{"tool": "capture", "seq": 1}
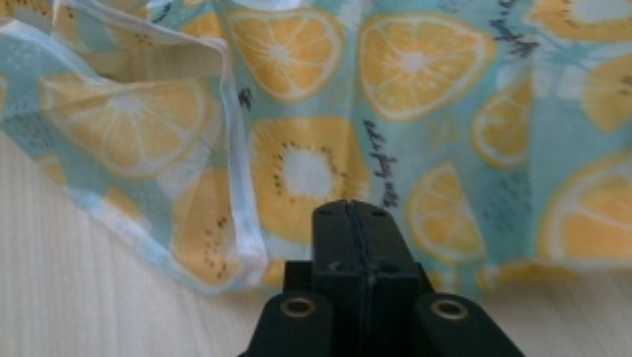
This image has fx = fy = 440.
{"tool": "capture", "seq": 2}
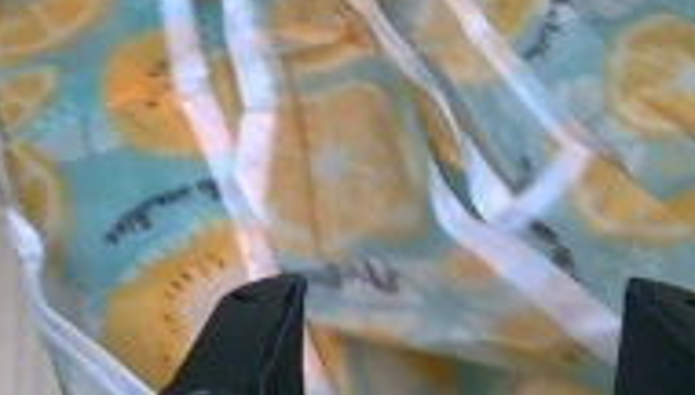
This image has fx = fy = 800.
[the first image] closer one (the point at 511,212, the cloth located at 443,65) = the point at 511,212
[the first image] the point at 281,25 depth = 17.1 centimeters
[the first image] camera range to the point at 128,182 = 14.7 centimeters
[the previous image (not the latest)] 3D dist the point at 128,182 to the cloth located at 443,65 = 11.6 centimeters
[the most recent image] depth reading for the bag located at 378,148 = 20.1 centimeters
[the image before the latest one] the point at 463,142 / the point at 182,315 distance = 10.7 centimeters
